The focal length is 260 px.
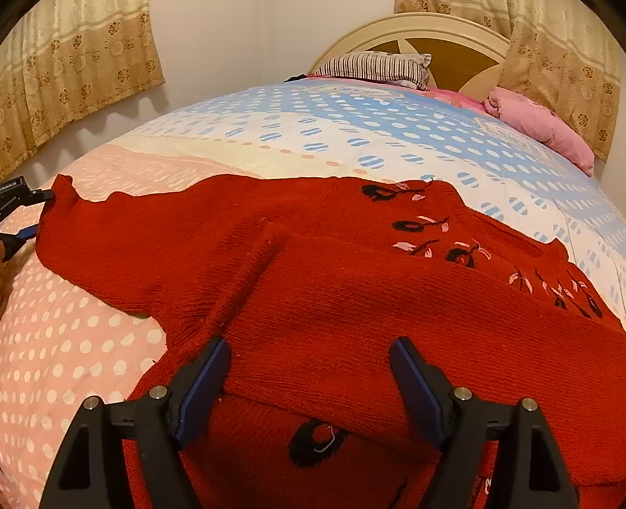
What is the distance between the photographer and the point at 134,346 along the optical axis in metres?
0.113

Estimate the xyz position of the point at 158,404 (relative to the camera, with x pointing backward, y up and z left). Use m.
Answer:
(-0.057, -0.044, 0.046)

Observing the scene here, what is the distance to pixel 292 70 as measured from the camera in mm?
1647

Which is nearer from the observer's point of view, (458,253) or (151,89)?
(458,253)

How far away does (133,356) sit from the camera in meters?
0.108

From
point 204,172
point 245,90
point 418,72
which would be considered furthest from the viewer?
point 418,72

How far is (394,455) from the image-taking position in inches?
2.82

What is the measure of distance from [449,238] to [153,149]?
46.4cm

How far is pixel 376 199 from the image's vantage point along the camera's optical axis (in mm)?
203

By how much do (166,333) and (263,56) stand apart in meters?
2.352

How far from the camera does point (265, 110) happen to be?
19.10 inches

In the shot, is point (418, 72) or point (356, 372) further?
point (418, 72)

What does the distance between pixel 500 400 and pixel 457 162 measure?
1.024ft

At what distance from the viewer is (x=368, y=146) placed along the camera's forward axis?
0.306 m

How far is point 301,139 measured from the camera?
0.319 m

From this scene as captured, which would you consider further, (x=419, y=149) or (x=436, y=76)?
(x=436, y=76)

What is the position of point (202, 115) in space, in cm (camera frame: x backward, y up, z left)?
(-51.7, 34.4, 26.5)

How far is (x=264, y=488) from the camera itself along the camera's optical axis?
64 millimetres

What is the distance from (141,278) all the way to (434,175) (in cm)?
29.3

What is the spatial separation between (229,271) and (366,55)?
154.8 cm

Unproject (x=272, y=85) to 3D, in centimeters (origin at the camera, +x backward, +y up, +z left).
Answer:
(-91.2, 72.3, 16.5)

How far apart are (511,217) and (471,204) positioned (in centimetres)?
5.3

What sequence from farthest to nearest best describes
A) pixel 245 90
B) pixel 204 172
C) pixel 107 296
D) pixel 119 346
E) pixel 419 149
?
pixel 245 90 > pixel 419 149 > pixel 204 172 > pixel 107 296 > pixel 119 346
